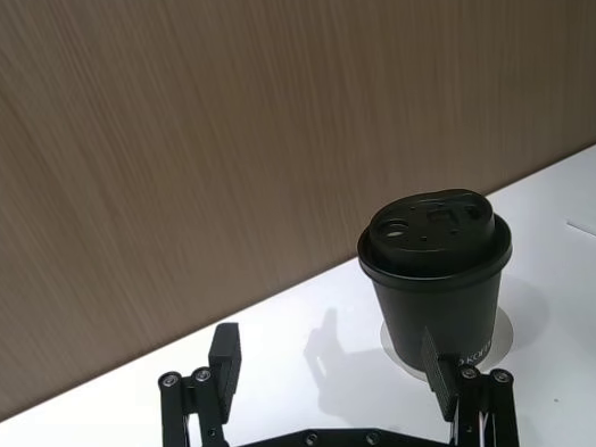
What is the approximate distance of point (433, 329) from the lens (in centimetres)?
25.1

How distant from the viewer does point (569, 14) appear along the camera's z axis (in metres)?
0.45

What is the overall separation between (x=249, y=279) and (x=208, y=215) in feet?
0.24

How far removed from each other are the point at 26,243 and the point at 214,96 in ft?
0.55

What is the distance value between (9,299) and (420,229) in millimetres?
289

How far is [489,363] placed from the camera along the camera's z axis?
28.4 centimetres

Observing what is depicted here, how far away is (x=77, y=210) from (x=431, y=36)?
32.1 cm

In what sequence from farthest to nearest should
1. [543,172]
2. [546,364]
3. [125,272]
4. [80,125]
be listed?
[543,172], [125,272], [80,125], [546,364]

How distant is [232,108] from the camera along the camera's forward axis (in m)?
0.34

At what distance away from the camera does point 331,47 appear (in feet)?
1.18

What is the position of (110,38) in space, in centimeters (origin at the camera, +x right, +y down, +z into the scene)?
(-11.9, -11.8, 29.5)

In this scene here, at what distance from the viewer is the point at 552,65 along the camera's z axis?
46.5 cm

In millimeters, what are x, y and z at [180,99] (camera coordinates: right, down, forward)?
(-83, -88, 326)

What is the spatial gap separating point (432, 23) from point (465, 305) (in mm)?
264

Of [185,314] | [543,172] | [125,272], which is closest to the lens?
[125,272]

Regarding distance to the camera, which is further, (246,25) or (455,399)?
(246,25)

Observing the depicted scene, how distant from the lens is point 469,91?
43.1 centimetres

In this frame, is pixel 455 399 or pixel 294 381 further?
pixel 294 381

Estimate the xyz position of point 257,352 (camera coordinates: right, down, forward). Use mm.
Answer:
(-32, 102, 352)

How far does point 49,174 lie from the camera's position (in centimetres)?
30.7

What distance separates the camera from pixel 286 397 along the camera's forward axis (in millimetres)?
302

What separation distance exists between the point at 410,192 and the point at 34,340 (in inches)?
13.79

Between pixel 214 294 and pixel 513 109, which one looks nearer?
pixel 214 294
